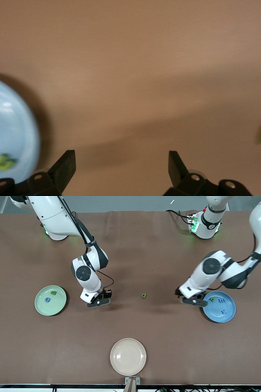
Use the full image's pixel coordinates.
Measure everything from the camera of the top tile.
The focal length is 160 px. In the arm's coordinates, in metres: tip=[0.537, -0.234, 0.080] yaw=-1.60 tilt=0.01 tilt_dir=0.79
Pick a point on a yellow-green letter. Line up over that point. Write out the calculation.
Yellow-green letter: pixel (6, 162)
Going straight down, the gripper lands at: (125, 134)
Gap right in the picture ≈ -0.191 m
Gap up in the picture ≈ -0.042 m
Picture right, in the arm's axes = (cos(yaw), sin(yaw)) = (cos(-1.60), sin(-1.60)) = (-0.029, -1.000)
Picture up, in the arm's axes = (-sin(yaw), cos(yaw)) = (1.000, -0.029)
Move = gap right × picture right + gap up × picture up = -0.191 × (-0.029, -1.000) + (-0.042) × (1.000, -0.029) = (-0.036, 0.192) m
Target = tip + move = (0.537, -0.234) + (-0.036, 0.192) = (0.501, -0.042) m
Length of the move = √((-0.036)² + 0.192²) = 0.195 m
Lined up before the move (within 0.02 m)? 0.195 ≥ 0.02, so no
